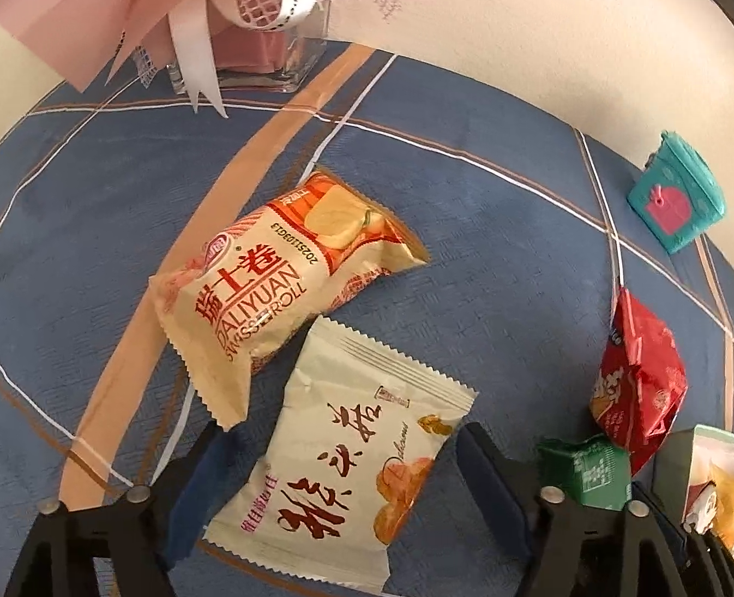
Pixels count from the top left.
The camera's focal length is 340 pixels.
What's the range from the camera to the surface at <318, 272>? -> Maybe 10.6 cm.
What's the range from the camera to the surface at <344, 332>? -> Maybe 12.1 cm.
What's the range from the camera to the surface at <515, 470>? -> Maybe 7.9 cm.
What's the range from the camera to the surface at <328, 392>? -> Maybe 10.7 cm.
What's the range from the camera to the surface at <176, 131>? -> Maybe 18.3 cm.
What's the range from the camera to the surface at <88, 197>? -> Maybe 15.0 cm.
